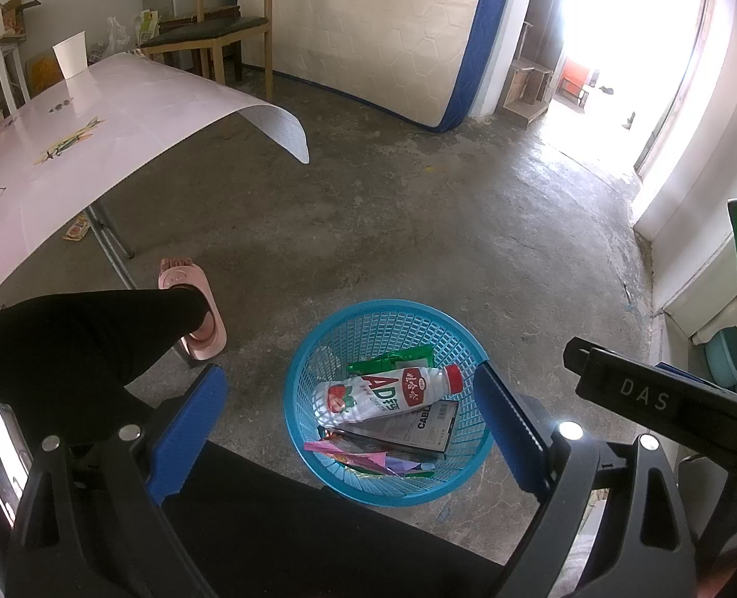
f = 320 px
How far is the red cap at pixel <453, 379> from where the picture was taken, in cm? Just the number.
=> 39
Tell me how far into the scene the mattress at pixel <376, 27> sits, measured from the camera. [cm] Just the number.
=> 89
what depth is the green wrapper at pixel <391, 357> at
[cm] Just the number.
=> 45
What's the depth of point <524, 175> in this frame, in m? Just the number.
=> 1.05
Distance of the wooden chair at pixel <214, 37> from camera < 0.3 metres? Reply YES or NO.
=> NO.
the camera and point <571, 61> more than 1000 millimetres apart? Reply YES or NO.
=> YES.
